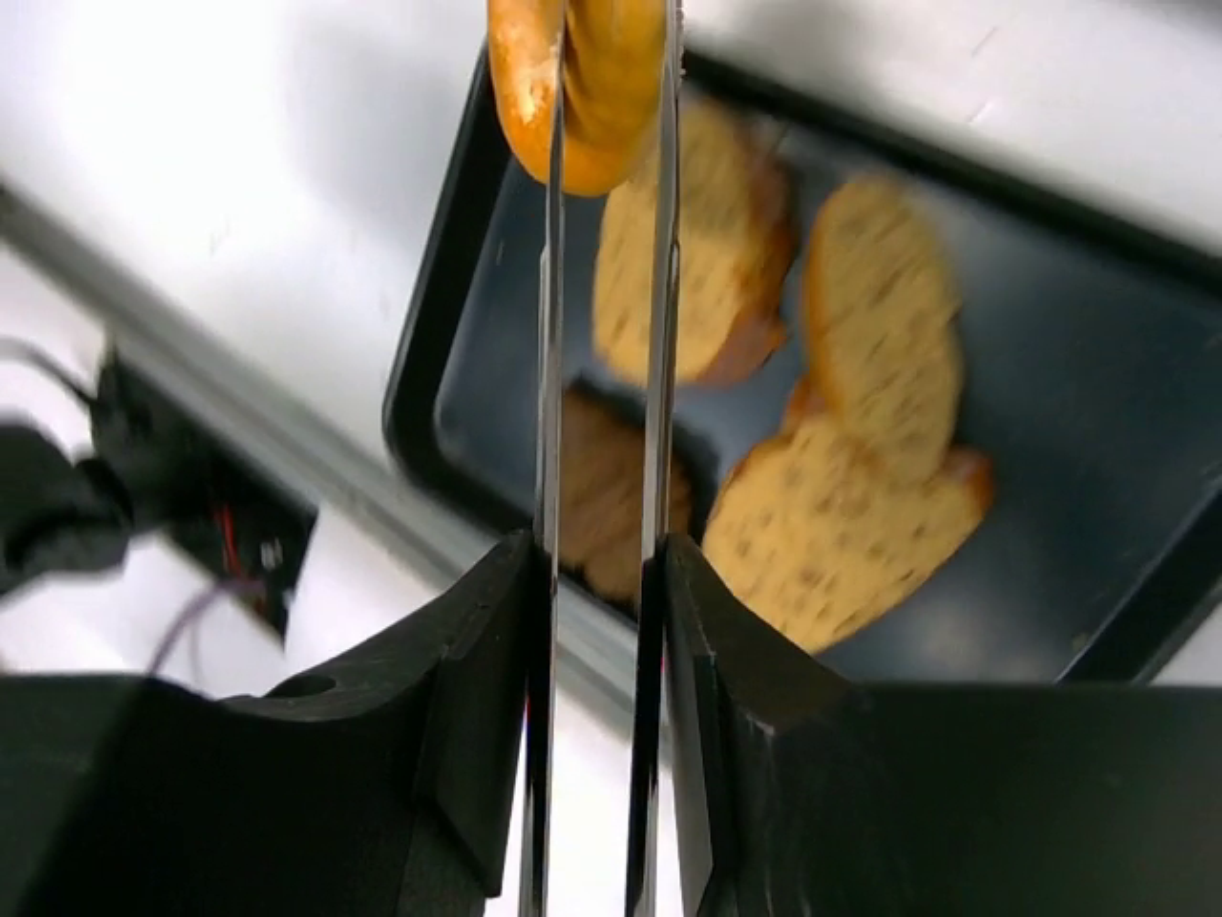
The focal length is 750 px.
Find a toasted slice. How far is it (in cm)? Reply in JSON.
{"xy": [881, 297], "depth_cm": 26.0}
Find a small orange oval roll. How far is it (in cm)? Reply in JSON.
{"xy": [617, 37], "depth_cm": 17.3}
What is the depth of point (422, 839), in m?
0.07
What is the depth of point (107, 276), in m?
0.49
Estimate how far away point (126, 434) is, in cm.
49.1
